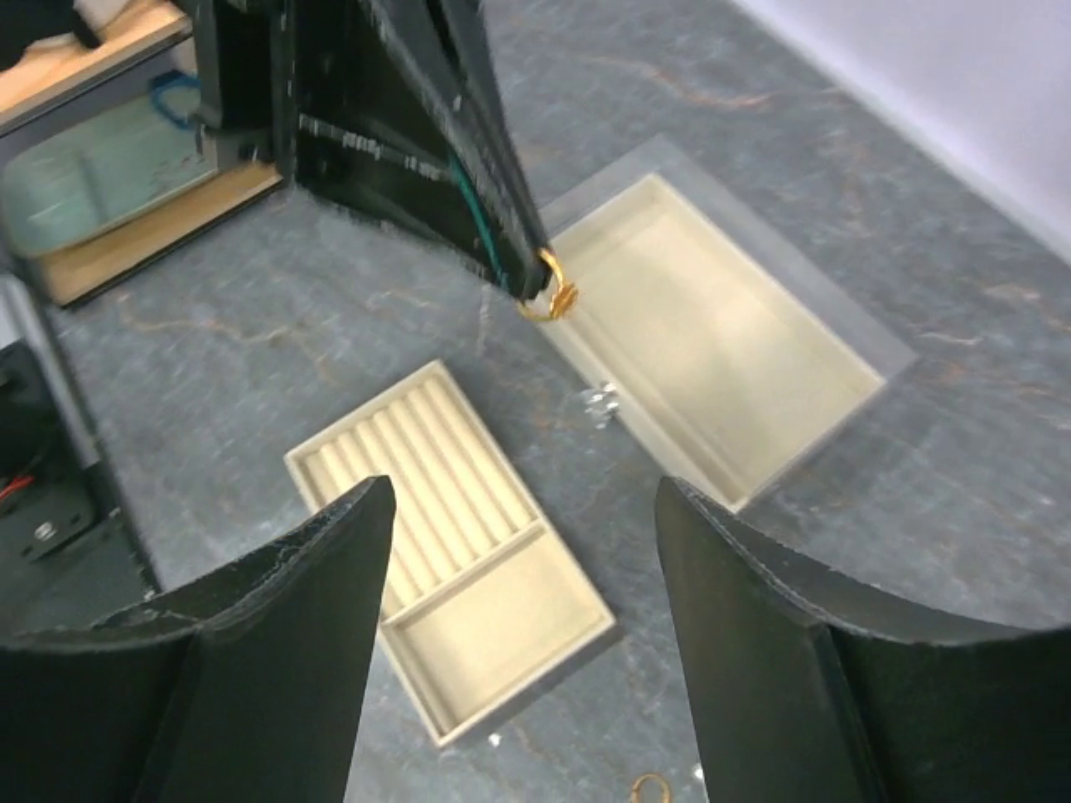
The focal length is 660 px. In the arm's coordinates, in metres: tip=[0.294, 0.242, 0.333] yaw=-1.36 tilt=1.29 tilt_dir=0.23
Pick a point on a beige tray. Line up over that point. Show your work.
Beige tray: pixel (720, 358)
Going straight down, the gripper lands at: (572, 629)
Gap right in the image ~ 0.111 m
Gap up in the image ~ 0.173 m
Image right, in the arm's axes = (cos(yaw), sin(yaw)) = (cos(-1.36), sin(-1.36)) = (0.209, -0.978)
Image up, in the arm's axes = (-sin(yaw), cos(yaw)) = (0.978, 0.209)
Move = gap right * image right + gap up * image up = 0.111 * (0.209, -0.978) + 0.173 * (0.978, 0.209) = (0.192, -0.072) m
New position = tip + move = (0.294, 0.242) + (0.192, -0.072) = (0.486, 0.170) m
Length of the move = sqrt(0.192**2 + (-0.072)**2) = 0.205 m
Lined up already (within 0.02 m)? 0.205 >= 0.02, so no
